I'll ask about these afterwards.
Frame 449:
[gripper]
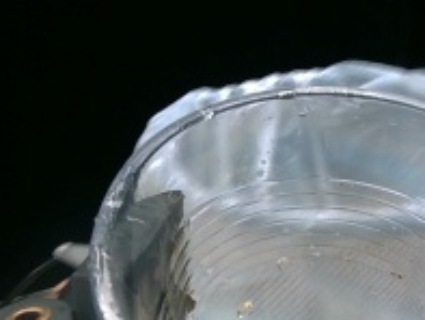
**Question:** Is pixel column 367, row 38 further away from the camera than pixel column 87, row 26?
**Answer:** Yes

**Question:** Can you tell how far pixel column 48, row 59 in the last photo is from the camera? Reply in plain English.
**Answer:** The camera is 1.20 m from pixel column 48, row 59 in the last photo.

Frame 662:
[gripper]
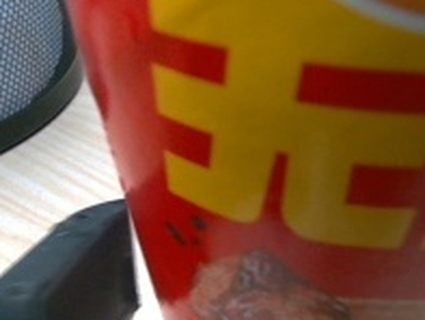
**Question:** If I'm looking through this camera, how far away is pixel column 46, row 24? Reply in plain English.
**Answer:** Roughly 0.28 m.

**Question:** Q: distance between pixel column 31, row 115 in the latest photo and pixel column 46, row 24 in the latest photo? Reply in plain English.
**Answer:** I get 0.05 m.

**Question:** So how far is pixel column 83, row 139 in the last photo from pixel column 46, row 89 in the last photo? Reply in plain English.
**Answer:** Looks like 0.04 m.

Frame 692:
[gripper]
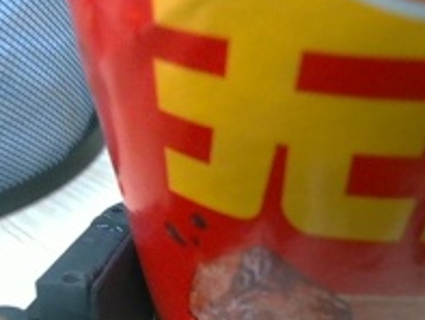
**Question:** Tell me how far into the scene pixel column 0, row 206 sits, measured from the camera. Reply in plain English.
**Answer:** 0.28 m or so.

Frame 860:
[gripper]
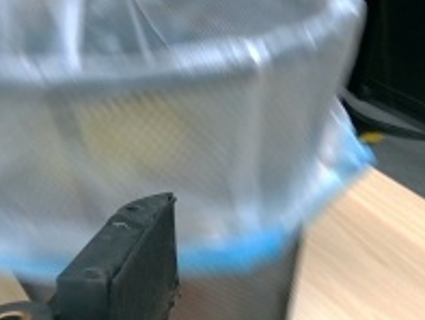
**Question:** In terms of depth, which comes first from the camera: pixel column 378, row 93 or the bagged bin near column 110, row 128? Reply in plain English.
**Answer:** The bagged bin near column 110, row 128 is nearer the lens.

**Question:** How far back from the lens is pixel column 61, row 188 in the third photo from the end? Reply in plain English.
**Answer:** About 0.24 m.

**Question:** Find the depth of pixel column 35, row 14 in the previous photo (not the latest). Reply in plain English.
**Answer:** It's 0.26 m away.

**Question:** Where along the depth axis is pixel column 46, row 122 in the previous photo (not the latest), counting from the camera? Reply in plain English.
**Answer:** I'd estimate 0.28 m.

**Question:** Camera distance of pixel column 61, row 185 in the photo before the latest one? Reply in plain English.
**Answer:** Maybe 0.30 m.

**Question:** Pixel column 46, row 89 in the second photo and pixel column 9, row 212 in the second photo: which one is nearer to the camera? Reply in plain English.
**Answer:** It looks like pixel column 9, row 212 in the second photo is nearer.

